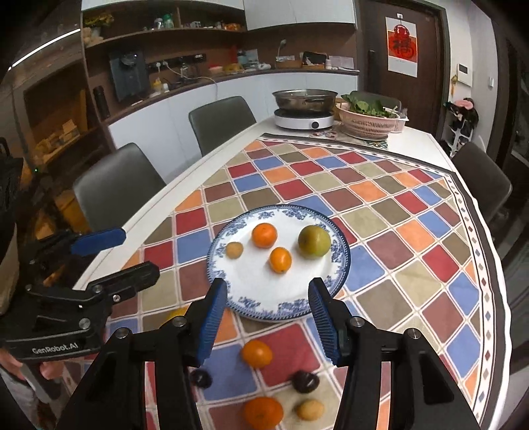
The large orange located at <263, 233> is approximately 39 millimetres in width.
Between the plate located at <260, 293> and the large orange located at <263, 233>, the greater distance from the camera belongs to the large orange.
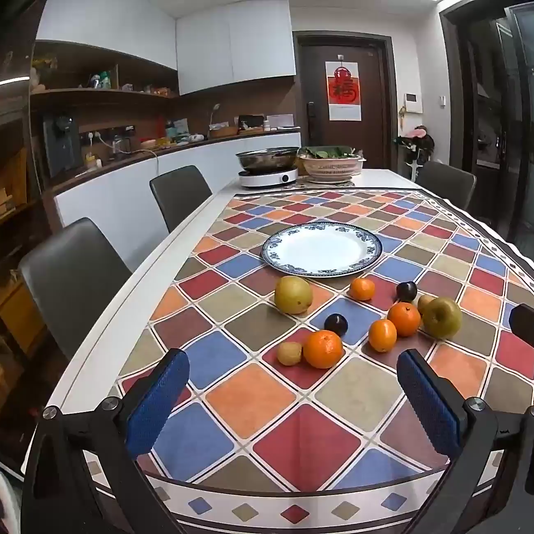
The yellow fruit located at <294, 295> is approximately 46 millimetres in width.
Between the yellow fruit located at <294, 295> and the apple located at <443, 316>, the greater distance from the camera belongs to the yellow fruit.
